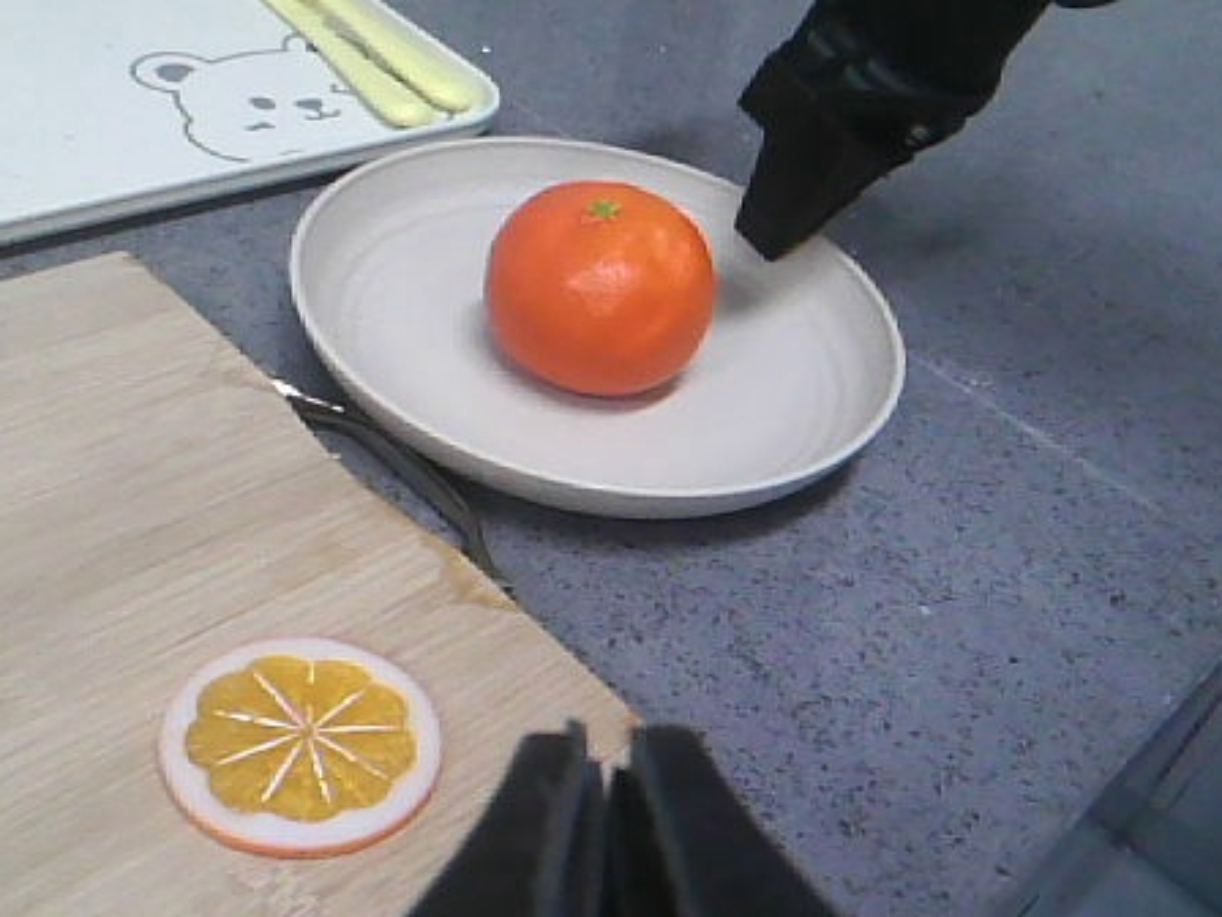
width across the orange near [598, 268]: 71 mm
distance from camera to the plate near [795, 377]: 457 mm
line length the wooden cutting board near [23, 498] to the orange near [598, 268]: 169 mm
